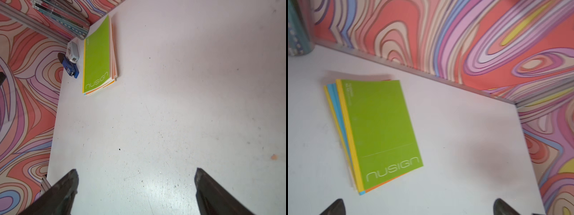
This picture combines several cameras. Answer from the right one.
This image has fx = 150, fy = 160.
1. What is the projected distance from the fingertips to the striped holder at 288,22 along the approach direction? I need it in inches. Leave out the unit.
9.4
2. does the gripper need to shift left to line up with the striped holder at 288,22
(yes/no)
yes
